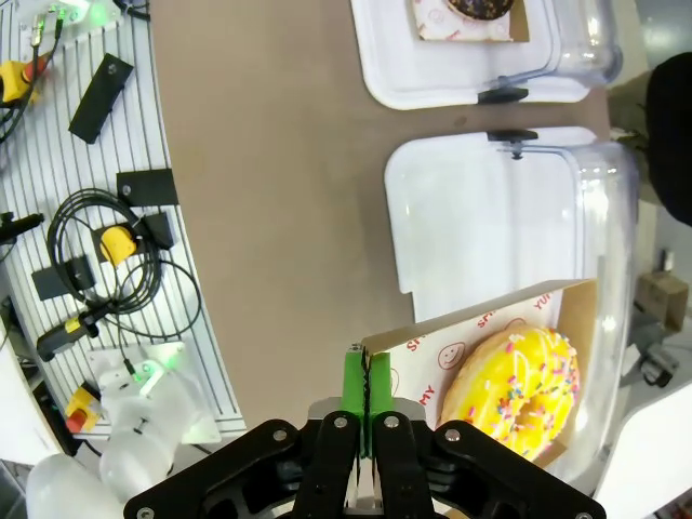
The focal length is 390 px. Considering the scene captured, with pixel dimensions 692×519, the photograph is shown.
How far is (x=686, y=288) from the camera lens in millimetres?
1323

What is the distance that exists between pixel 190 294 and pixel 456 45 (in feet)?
1.824

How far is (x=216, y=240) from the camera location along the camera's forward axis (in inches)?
18.50

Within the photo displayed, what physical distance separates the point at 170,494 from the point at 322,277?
16.54 inches

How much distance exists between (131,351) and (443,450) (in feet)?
2.343

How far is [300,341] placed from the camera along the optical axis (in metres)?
0.518

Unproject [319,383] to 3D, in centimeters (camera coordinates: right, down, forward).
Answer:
(-3.8, 16.1, 54.0)

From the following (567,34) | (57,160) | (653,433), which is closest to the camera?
(567,34)

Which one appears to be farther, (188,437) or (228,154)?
(188,437)

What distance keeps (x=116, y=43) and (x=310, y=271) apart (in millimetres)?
509

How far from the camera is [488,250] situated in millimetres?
482

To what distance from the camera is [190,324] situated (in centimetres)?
65.7

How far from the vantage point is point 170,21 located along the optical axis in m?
0.380

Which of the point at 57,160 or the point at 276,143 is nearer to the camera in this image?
the point at 276,143

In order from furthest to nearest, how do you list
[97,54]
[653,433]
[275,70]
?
[653,433] → [97,54] → [275,70]

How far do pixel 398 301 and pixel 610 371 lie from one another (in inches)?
11.00

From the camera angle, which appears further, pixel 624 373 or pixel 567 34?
pixel 624 373

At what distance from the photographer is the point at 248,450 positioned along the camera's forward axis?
0.093 m

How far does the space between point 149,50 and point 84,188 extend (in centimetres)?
26.1

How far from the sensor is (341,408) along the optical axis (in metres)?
0.115

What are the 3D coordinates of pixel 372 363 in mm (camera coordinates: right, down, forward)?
(9, 32, 132)

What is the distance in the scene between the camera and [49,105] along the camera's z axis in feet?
1.697

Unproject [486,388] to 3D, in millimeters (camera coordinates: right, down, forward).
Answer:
(63, 53, 163)
